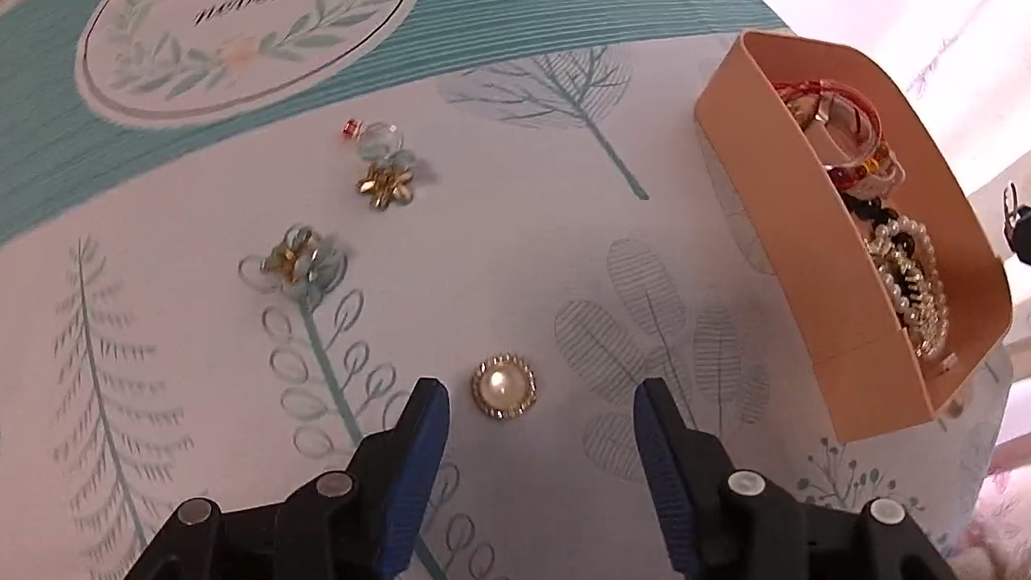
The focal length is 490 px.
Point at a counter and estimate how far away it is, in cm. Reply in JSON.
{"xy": [155, 313], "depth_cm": 12.9}
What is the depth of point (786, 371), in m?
0.177
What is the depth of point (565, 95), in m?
0.212
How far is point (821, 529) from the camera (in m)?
0.064
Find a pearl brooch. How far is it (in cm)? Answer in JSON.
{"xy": [504, 385], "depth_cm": 14.9}
